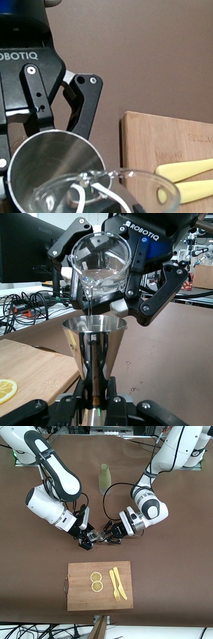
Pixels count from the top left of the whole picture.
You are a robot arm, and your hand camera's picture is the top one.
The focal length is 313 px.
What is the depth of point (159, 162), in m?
0.361
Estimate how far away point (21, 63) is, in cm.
20.0
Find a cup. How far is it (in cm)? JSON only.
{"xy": [55, 165], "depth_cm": 18.7}
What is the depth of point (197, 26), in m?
0.565
